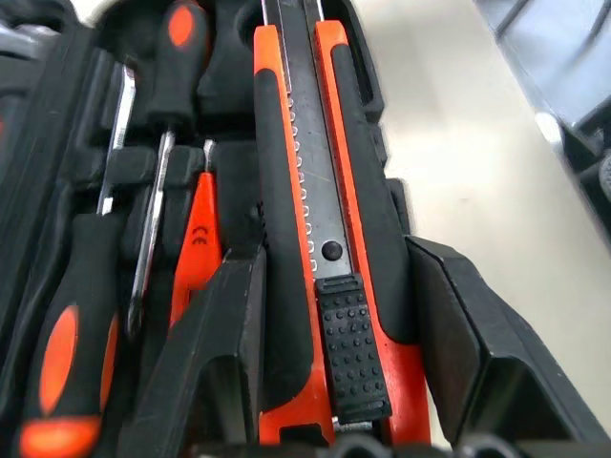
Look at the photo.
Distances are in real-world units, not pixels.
d(the point at (182, 292), the point at (136, 369)):
0.030 metres
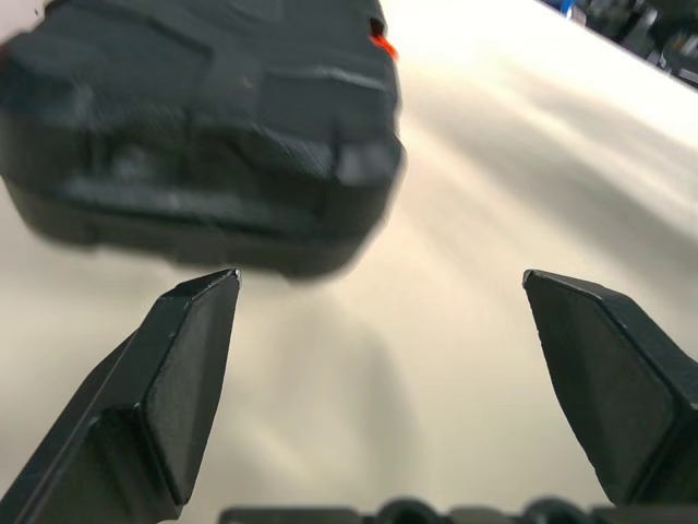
d(the point at (479, 167), the point at (566, 324)):
0.170 metres
